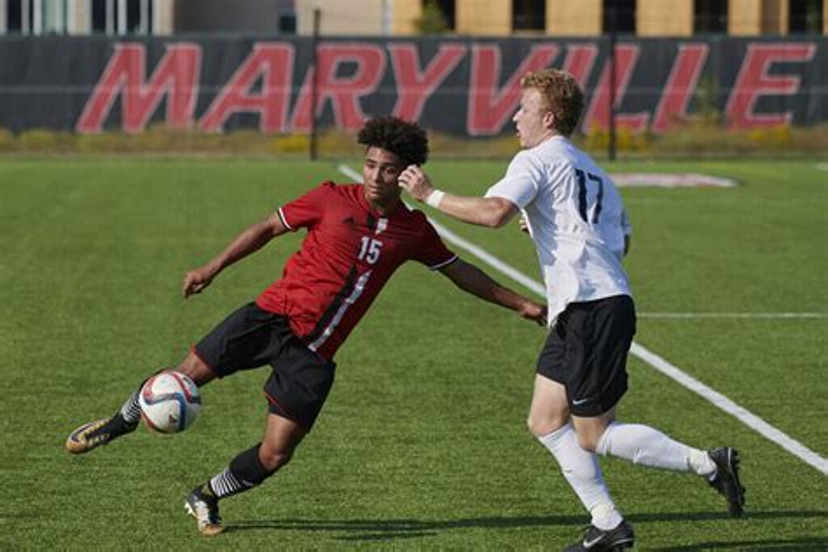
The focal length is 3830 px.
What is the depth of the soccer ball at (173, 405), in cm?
1497.7
